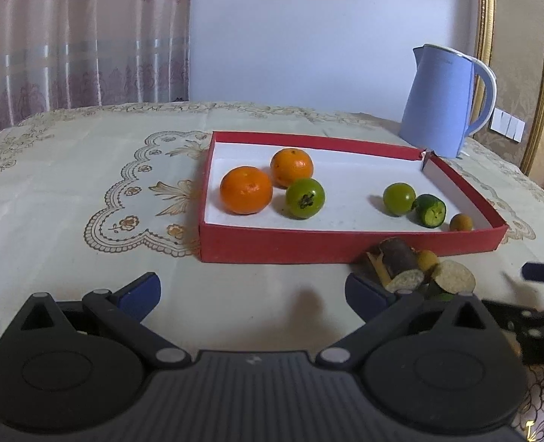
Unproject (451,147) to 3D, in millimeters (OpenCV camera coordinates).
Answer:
(387, -151, 498)

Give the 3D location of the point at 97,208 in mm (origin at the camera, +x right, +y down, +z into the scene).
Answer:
(-161, -10, 224)

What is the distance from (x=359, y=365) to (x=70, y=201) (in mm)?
279

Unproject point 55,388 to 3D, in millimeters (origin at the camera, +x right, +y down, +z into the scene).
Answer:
(-46, 38, 39)

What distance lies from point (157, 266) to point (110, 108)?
517 millimetres

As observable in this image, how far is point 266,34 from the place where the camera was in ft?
3.256

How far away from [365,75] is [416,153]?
812 mm

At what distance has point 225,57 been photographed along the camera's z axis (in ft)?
3.564

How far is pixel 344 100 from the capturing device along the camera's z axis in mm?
1081

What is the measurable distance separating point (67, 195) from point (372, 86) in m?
1.134

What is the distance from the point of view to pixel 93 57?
2.178 feet

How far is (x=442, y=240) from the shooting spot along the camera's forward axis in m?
0.207

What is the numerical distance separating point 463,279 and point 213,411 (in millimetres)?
185

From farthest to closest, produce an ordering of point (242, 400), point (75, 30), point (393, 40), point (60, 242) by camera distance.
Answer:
point (393, 40) → point (75, 30) → point (60, 242) → point (242, 400)

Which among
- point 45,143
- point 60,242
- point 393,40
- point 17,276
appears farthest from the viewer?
point 393,40

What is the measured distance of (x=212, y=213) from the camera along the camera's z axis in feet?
0.788

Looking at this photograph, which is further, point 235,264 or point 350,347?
point 235,264

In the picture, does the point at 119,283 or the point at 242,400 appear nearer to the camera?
the point at 242,400

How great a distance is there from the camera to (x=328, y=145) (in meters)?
0.349

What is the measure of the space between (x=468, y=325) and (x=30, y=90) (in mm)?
964

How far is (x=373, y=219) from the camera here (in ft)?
0.866

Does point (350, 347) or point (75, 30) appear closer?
point (350, 347)

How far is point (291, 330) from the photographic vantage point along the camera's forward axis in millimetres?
156
